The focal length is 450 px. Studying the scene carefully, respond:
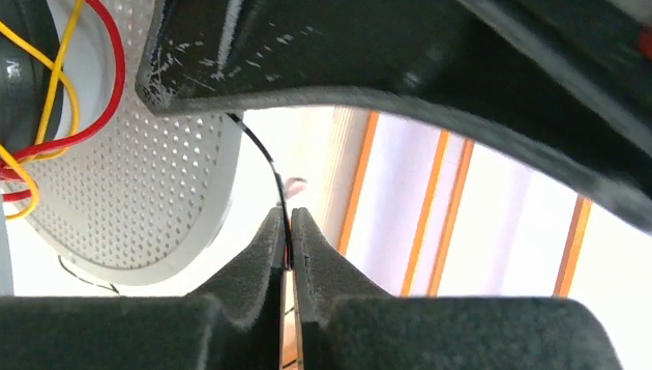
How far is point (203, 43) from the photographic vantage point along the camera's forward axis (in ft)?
0.34

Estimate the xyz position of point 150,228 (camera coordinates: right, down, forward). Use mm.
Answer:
(-61, 15, 153)

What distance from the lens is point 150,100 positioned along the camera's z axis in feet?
0.40

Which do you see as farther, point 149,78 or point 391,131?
point 391,131

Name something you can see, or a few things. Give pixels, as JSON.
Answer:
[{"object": "black cable", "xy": [282, 193]}]

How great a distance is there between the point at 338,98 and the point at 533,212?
0.56m

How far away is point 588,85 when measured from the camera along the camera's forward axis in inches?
2.01

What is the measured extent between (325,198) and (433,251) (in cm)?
15.3

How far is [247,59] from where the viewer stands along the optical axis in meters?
0.10

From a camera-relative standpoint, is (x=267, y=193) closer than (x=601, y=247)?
Yes

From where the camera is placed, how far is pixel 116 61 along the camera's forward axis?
0.438ft

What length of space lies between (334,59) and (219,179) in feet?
0.20

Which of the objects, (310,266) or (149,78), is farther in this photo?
(149,78)

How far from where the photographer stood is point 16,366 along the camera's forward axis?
30 mm

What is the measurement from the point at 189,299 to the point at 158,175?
11.8 cm

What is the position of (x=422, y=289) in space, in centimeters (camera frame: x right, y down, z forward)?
(12.3, 13.4, 59.2)

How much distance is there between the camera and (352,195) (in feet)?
2.13

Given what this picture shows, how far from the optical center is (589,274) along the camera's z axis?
1.861 feet
